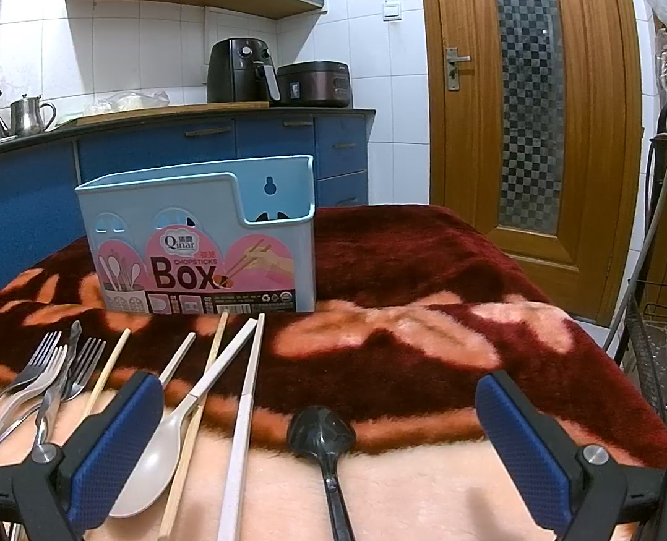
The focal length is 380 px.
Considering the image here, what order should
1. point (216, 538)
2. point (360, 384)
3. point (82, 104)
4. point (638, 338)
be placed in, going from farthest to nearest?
point (82, 104), point (638, 338), point (360, 384), point (216, 538)

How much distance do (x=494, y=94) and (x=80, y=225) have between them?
4.681 feet

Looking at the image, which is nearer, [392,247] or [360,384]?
[360,384]

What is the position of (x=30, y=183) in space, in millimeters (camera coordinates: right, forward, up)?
(-597, 558, 172)

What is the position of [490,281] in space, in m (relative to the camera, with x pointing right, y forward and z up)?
(0.139, 0.317, -0.010)

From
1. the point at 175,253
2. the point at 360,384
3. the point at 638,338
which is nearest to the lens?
the point at 360,384

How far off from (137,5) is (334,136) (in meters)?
0.956

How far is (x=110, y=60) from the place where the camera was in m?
1.022

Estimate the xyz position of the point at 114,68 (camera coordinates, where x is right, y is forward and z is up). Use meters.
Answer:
(-0.773, 1.046, 0.722)

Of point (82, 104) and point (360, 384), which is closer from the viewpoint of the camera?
point (360, 384)

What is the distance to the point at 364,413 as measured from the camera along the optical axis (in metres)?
0.174

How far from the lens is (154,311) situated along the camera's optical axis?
0.284 meters

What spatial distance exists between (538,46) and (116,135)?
1.421 meters

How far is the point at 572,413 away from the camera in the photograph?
15.5 cm

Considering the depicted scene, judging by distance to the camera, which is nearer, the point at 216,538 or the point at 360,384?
the point at 216,538

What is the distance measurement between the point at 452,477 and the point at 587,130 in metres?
1.442

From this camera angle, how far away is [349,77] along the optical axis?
1553 mm

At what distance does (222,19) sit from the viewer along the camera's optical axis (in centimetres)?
136.5

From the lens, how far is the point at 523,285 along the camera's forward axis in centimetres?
30.7

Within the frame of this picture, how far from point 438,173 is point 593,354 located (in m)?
1.401

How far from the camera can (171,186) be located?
0.789 ft

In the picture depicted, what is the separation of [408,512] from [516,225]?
1.489 m

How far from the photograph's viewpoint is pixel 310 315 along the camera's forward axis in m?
0.271
